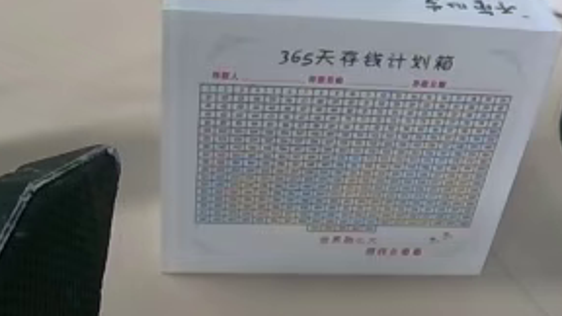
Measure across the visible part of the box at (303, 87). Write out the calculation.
True size ≈ 16.1 cm
Endpoints: (160, 86), (544, 91)
Size in the image = √((544 - 160)² + (91 - 86)²) = 384 px
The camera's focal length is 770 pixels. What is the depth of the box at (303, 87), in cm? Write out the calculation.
Depth = focal length · true size / size in the image = 770 · 16.1 / 384 = 32.3 cm
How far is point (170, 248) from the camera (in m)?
0.365
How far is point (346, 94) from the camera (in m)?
0.318
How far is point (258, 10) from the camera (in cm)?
30.0
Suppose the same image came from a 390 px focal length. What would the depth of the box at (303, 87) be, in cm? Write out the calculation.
Depth = focal length · true size / size in the image = 390 · 16.1 / 384 = 16.4 cm
